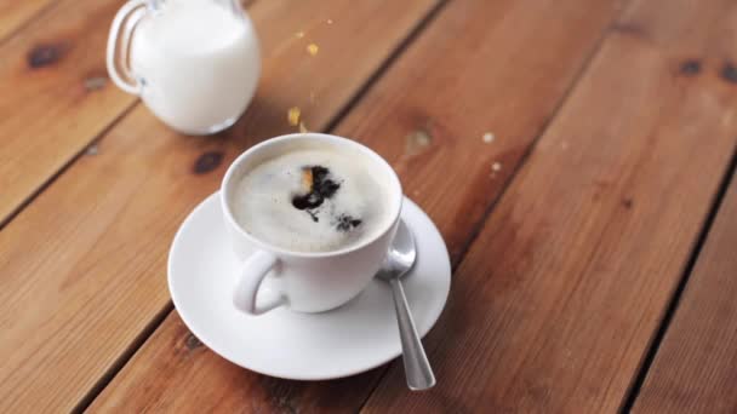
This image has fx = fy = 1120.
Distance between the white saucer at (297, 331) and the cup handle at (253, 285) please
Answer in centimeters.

Around 5.0 cm.

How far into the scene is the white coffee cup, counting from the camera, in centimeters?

Estimated at 55.9 cm.

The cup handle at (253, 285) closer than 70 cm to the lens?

yes

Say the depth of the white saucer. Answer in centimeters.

That's 59.1 cm.

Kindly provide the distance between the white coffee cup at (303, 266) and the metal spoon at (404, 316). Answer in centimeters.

~6.7 cm

